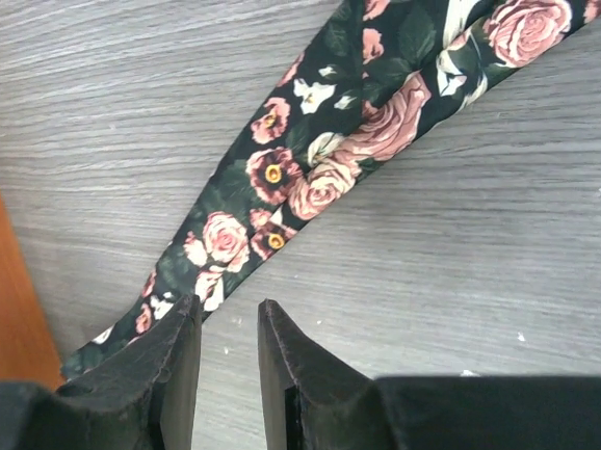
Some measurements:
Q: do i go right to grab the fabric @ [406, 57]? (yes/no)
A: yes
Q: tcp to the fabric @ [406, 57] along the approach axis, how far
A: The fingertips would draw level with the fabric @ [406, 57] after a forward move of 4.9 centimetres.
